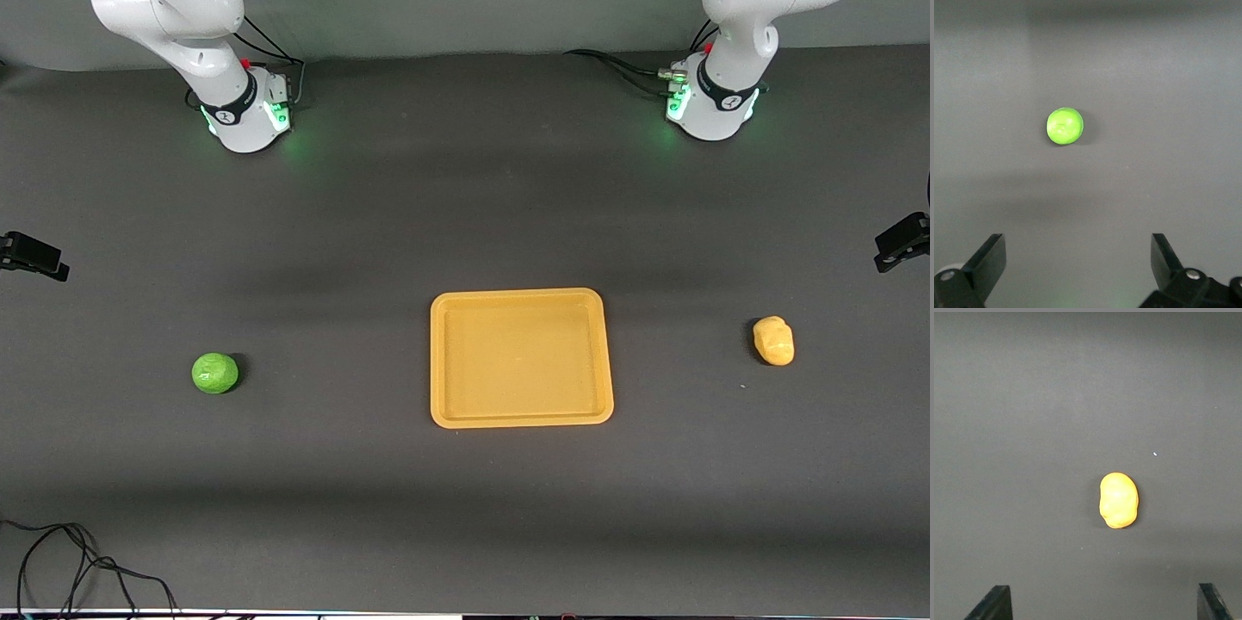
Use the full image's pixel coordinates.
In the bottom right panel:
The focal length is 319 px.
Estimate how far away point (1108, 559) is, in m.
0.582
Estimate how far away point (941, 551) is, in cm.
59.2
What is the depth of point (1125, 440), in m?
0.555
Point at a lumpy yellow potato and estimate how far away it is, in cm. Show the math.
Location: (1118, 501)
Edge pixels: (1119, 472), (1119, 528)
Span in pixels = 528 − 472 = 56 px
Physical span ≈ 9.3 cm
Distance from the camera = focal length × physical span ÷ span in pixels = 319 × 9.3 ÷ 56 = 53.0 cm
